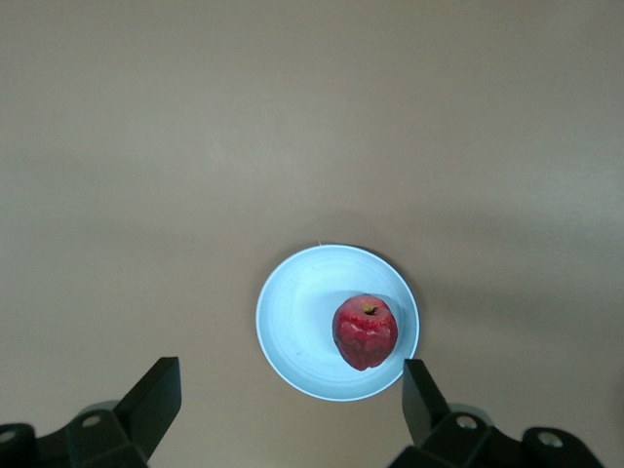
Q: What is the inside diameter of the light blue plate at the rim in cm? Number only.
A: 18.7
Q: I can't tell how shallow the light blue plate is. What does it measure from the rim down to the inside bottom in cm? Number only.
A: 1.7
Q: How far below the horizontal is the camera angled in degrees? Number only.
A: 79
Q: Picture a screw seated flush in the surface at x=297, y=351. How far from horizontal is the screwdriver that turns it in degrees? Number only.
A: 78
